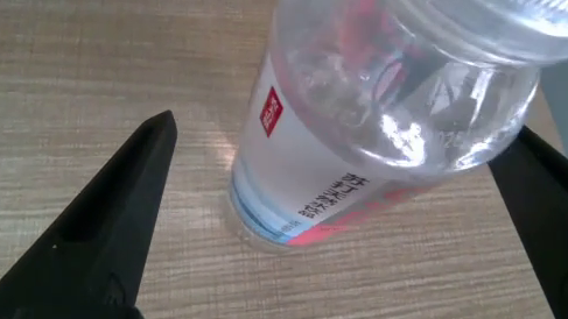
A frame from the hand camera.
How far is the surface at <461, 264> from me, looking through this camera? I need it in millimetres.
232 millimetres
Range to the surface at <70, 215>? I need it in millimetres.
79 millimetres
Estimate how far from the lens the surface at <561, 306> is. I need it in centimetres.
8.3 centimetres
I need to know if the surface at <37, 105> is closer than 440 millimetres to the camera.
yep
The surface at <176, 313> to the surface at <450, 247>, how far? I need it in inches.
6.4 inches
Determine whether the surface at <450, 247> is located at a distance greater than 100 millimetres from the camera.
yep
